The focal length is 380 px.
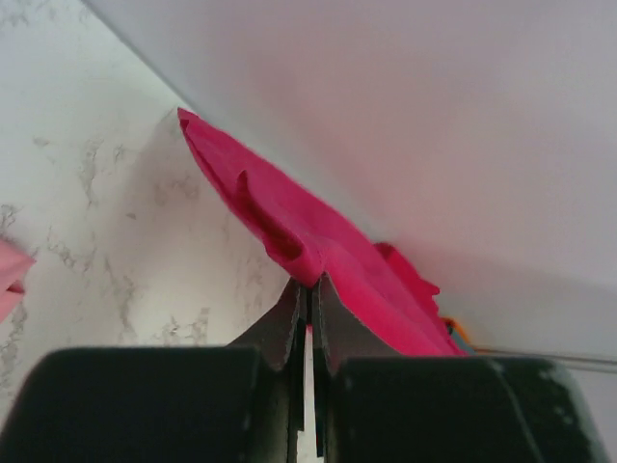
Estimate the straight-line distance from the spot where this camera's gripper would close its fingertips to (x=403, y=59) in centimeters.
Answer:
29.6

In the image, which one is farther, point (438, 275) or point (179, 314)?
point (438, 275)

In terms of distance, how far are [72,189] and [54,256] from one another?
69 millimetres

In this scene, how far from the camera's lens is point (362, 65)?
381 millimetres

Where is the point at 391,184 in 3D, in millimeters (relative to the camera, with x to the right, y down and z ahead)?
(108, -67, 527)

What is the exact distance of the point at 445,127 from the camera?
1.369 feet

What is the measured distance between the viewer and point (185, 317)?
0.468 meters

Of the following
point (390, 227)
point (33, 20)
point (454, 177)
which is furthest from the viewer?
point (390, 227)

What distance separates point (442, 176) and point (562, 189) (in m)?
0.139

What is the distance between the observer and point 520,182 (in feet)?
1.492

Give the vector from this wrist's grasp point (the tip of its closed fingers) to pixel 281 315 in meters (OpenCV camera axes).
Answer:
(-0.007, 0.003, -0.052)

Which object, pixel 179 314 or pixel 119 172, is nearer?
pixel 119 172

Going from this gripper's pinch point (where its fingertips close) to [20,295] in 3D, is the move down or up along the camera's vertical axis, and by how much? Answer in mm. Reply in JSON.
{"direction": "down", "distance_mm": 36}

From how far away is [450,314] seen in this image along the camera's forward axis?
2.787ft

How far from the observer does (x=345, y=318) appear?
0.315ft

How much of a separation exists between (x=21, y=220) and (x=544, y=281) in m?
0.715

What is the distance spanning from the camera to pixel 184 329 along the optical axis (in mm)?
465

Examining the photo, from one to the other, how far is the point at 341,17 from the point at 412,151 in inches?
7.12

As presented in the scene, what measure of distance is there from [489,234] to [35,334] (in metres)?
0.568

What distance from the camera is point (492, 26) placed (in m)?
0.314

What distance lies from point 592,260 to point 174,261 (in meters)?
0.581

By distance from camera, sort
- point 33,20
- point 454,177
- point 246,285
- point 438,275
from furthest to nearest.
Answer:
point 438,275
point 246,285
point 454,177
point 33,20

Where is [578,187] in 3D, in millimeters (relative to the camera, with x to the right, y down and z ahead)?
(308, -53, 435)

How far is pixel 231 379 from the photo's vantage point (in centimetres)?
3.2

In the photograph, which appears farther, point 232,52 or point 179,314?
point 179,314

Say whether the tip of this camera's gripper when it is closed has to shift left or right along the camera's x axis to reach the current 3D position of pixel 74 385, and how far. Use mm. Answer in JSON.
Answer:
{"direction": "left", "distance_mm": 19}

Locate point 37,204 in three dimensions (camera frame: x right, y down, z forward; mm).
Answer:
(-264, -27, 357)
